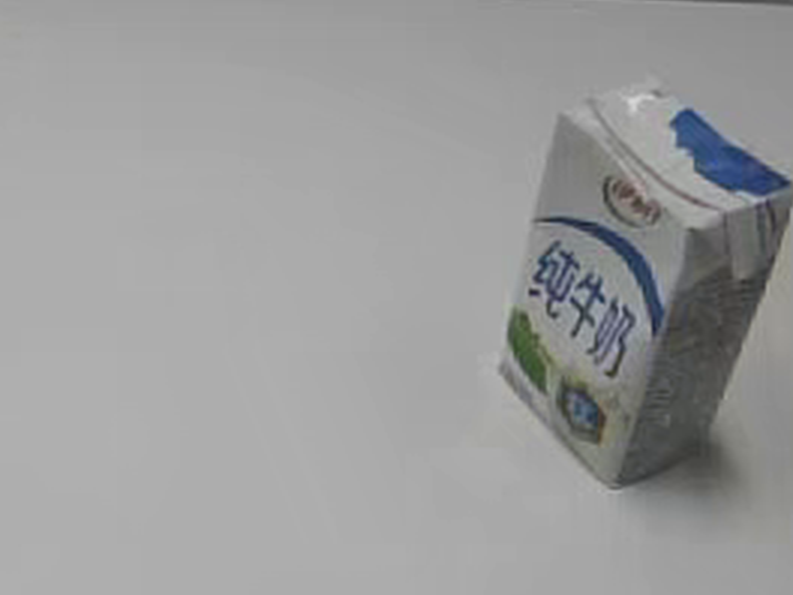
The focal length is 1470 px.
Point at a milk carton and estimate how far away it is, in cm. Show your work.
Location: (656, 217)
Opposite edges: (578, 456), (693, 111)
Size in the image = sqrt((693 - 578)^2 + (456 - 111)^2) = 364 px
Real size ≈ 11.4 cm
Depth = focal length * real size / size in the image = 1470 * 11.4 / 364 = 46.0 cm
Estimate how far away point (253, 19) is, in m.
0.70
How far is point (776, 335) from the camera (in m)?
0.54
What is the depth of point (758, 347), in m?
0.53
